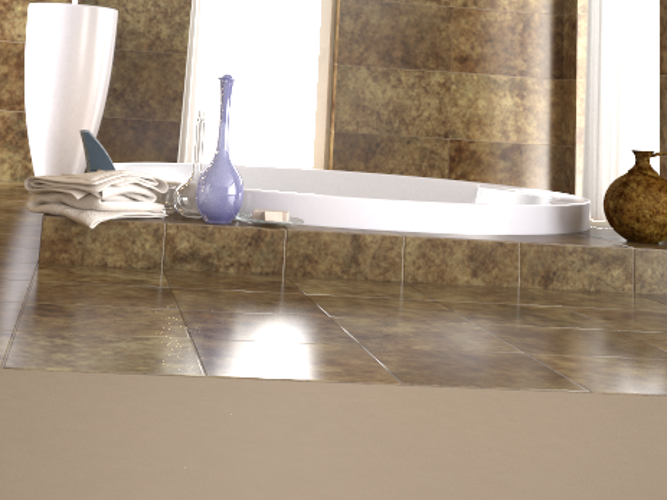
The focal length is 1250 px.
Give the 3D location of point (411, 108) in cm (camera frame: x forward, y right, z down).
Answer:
(689, 43, -74)

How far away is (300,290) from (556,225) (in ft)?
3.56

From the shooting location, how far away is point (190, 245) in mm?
3536

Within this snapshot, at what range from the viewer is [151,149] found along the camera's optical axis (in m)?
6.66

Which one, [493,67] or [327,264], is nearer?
[327,264]

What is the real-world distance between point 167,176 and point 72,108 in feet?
4.24

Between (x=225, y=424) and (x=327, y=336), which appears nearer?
(x=225, y=424)

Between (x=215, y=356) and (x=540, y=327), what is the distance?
3.03 feet

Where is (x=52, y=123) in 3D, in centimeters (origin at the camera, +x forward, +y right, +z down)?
(616, -137, -59)

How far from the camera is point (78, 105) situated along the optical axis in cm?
616

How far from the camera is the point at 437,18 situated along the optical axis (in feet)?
22.5

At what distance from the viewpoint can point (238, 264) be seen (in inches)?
140

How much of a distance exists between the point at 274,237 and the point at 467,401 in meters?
1.45

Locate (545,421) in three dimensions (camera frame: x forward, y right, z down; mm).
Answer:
(2105, 321, 245)

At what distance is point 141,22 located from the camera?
657 cm

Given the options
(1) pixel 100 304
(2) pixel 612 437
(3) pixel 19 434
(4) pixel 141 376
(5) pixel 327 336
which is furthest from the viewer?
(1) pixel 100 304

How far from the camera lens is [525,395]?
2.28 meters

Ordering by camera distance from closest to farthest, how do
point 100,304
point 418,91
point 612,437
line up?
1. point 612,437
2. point 100,304
3. point 418,91

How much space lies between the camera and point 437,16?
6864 mm

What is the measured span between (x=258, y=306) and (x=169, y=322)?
346mm

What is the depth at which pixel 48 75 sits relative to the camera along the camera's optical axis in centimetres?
611

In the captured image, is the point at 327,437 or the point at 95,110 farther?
the point at 95,110

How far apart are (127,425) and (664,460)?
75 centimetres
